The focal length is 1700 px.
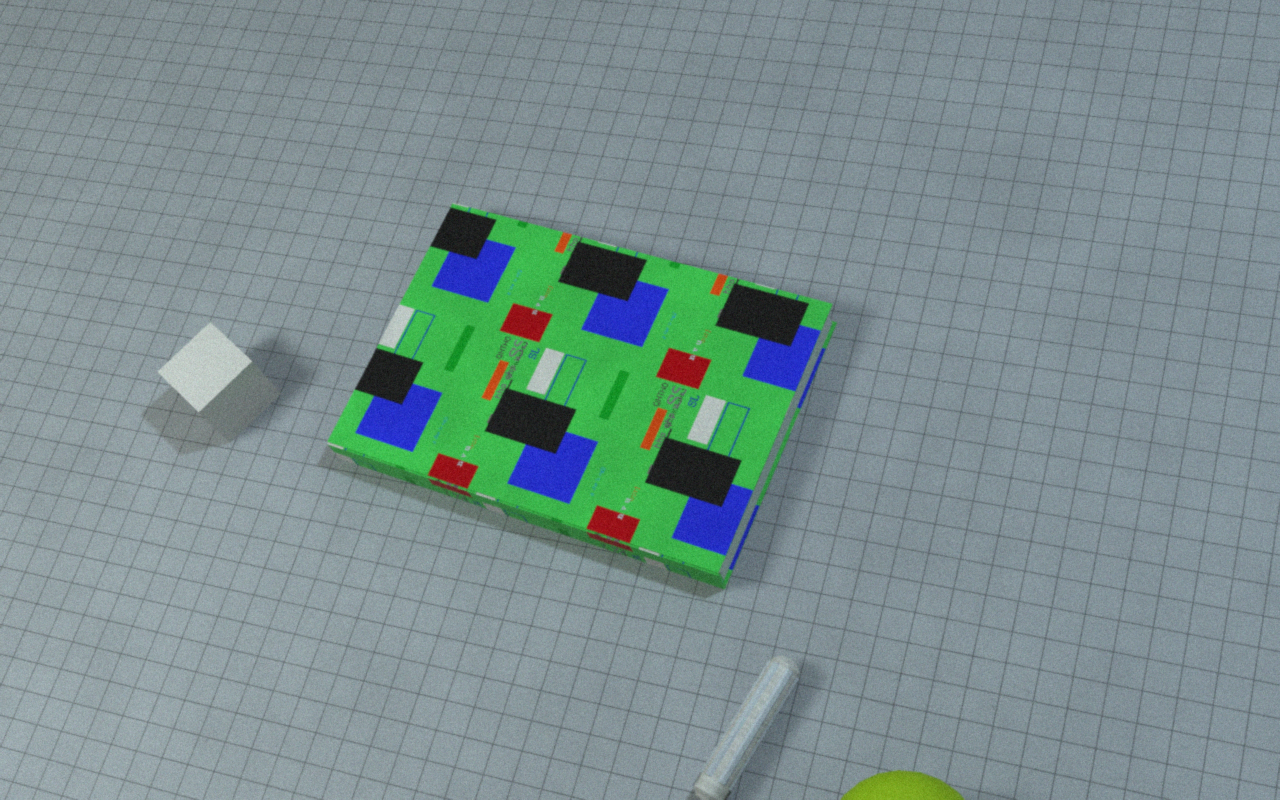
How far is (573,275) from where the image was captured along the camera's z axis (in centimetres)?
88.5

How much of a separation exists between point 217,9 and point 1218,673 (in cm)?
70.5

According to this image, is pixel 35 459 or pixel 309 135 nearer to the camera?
pixel 35 459

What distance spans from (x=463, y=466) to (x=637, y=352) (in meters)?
0.10

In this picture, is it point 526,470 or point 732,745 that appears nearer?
point 732,745

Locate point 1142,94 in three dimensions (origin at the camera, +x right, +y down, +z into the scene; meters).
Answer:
(0.261, -0.159, 0.882)

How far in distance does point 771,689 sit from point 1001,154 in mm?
312

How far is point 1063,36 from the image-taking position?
0.91 meters

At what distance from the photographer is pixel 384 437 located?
0.87 meters

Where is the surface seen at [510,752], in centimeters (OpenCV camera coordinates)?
(-6.1, 16.6, 79.8)

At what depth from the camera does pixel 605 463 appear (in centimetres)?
83.2

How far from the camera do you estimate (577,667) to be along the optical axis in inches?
31.88

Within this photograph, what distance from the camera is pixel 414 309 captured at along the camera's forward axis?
2.946 feet

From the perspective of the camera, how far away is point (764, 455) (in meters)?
0.81

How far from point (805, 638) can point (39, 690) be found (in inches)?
15.52

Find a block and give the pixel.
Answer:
(220, 382)

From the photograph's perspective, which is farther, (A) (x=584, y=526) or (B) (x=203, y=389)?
(B) (x=203, y=389)

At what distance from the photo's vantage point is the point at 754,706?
76.7 centimetres
